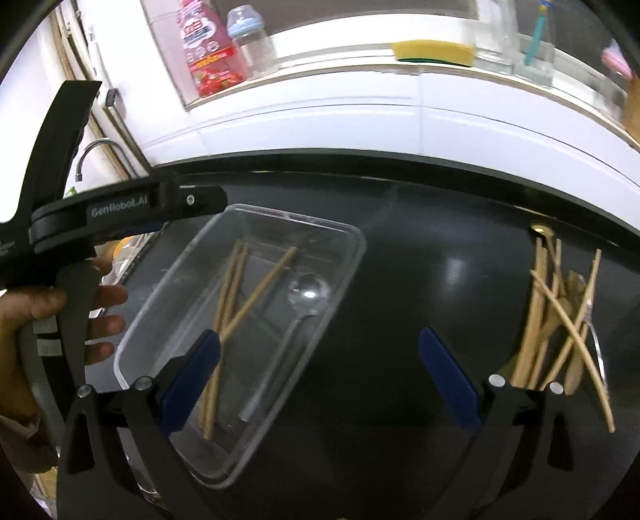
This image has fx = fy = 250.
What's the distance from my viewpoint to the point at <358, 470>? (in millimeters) ~149 mm.
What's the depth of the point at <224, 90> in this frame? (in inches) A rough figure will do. ~14 in.
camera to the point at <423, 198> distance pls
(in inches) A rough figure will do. ~12 in.
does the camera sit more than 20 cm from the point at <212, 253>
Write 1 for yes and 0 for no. 1
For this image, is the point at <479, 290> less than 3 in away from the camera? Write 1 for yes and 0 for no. 0
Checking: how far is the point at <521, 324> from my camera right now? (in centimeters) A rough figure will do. ~18 cm.
